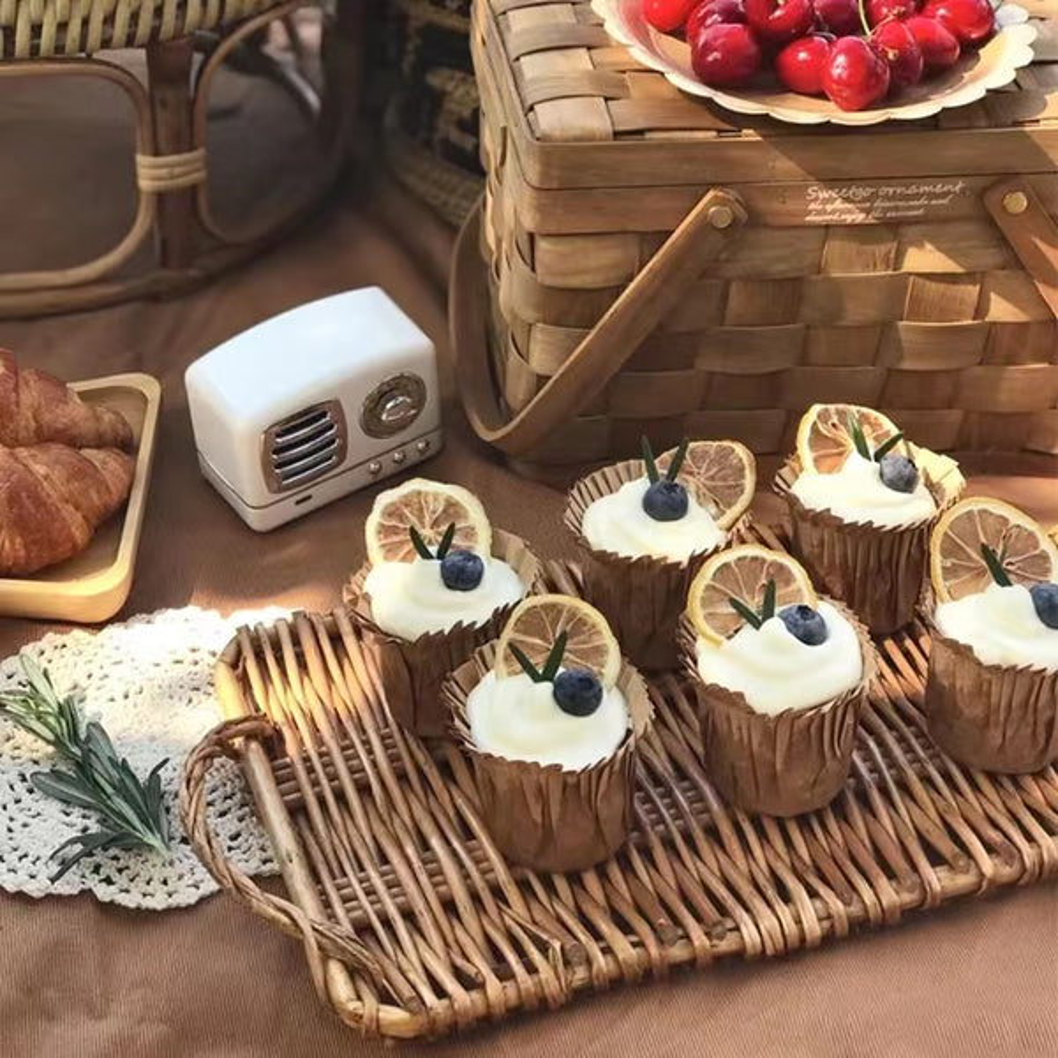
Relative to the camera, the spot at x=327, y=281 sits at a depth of 113.1 centimetres.
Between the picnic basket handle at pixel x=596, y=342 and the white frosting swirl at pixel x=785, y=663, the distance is 17.2 centimetres.
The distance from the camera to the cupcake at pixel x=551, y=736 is 76.7 centimetres.
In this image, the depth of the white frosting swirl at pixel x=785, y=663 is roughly 78.0 centimetres.
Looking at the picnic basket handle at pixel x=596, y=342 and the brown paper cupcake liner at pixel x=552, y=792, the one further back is the picnic basket handle.
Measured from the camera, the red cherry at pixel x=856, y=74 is 84.8 centimetres away.
